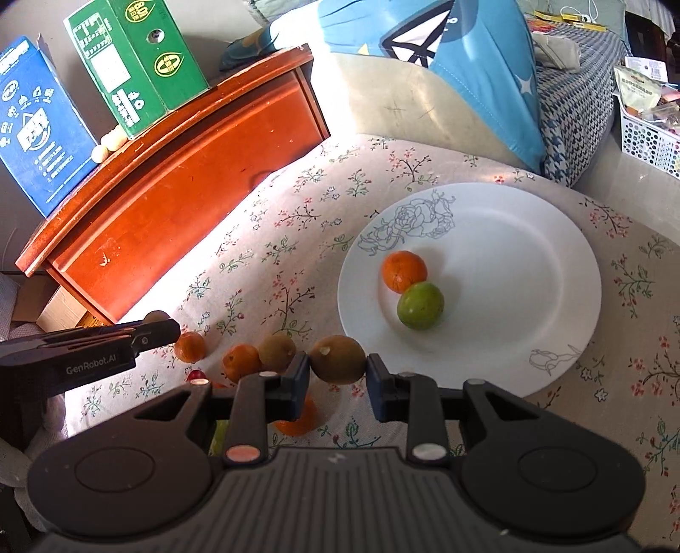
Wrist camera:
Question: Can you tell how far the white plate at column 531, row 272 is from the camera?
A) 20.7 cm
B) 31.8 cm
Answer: A) 20.7 cm

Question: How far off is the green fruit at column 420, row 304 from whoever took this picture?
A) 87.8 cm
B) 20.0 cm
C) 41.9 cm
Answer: B) 20.0 cm

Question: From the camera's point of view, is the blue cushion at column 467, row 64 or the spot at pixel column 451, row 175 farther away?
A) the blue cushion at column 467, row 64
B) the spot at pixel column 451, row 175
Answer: B) the spot at pixel column 451, row 175

